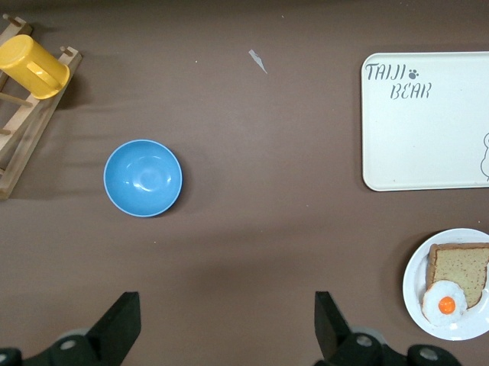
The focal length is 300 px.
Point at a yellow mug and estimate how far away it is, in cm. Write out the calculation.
Position in the image: (26, 61)
Edges: (18, 82), (45, 49)
Apparent size = √((45 − 18)² + (82 − 49)²) = 43 px
True size ≈ 6.7 cm
Depth = focal length × true size / apparent size = 300 × 6.7 / 43 = 46.7 cm
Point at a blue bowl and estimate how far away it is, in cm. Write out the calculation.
Position in the image: (141, 171)
Edges: (104, 178), (182, 178)
Apparent size = 182 − 104 = 78 px
True size ≈ 13.3 cm
Depth = focal length × true size / apparent size = 300 × 13.3 / 78 = 51.2 cm
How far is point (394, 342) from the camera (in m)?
0.593
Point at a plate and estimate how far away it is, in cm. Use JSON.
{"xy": [472, 324], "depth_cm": 57.2}
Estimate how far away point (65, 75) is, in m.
0.485
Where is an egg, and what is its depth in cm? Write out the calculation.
Position in the image: (444, 308)
Edges: (422, 303), (466, 303)
Apparent size = 466 − 422 = 44 px
True size ≈ 8.2 cm
Depth = focal length × true size / apparent size = 300 × 8.2 / 44 = 55.9 cm
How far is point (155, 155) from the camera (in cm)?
53.6
